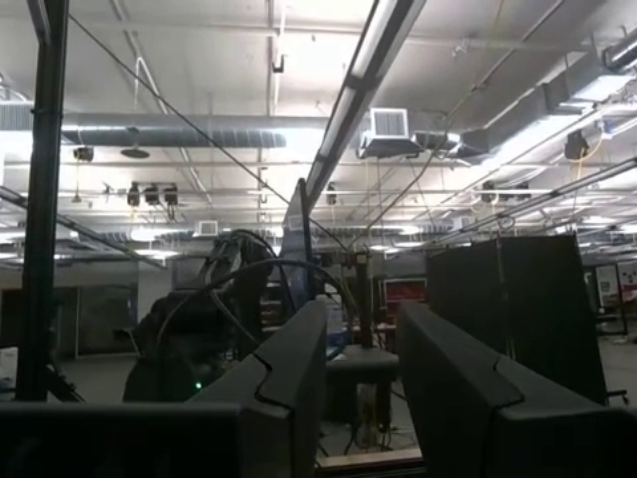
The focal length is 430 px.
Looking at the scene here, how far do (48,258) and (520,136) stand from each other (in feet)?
12.854

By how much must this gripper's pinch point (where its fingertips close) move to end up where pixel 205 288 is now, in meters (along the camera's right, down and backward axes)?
(-0.137, 0.036, -0.371)

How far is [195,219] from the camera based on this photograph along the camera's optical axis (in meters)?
5.121

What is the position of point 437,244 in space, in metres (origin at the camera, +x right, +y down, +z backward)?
(1.524, 0.077, -5.531)

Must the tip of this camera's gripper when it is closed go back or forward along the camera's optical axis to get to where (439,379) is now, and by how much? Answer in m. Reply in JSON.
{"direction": "back", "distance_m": 0.033}

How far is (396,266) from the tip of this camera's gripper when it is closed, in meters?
5.343

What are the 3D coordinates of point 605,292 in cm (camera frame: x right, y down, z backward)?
(355.7, 66.4, -528.3)

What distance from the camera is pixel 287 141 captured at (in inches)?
137.88

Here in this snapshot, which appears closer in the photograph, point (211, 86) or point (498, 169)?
point (211, 86)

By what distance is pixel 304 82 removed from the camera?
3.494 metres

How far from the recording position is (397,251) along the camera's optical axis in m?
5.400

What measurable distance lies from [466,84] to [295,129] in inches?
57.82

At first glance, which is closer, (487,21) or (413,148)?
(487,21)

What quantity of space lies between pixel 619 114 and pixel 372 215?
262.0cm

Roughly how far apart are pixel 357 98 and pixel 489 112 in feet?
6.211

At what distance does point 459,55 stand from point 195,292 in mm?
3303

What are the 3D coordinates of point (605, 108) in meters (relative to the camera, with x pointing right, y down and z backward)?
(2.406, -1.095, -3.581)

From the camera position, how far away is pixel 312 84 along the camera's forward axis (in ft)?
11.472

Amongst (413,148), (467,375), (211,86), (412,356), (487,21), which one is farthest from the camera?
(413,148)

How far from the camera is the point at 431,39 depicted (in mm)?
3026

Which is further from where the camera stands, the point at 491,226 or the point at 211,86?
the point at 491,226

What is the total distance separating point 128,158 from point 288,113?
1755mm

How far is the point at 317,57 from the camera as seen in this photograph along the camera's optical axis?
126.21 inches

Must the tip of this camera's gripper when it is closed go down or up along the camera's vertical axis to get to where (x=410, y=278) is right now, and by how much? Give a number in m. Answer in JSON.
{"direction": "down", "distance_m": 0.458}

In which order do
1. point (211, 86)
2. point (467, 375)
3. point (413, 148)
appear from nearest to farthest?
point (467, 375)
point (211, 86)
point (413, 148)

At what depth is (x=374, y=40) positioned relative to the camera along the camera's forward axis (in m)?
2.169

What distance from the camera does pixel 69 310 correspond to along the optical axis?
4.601 m
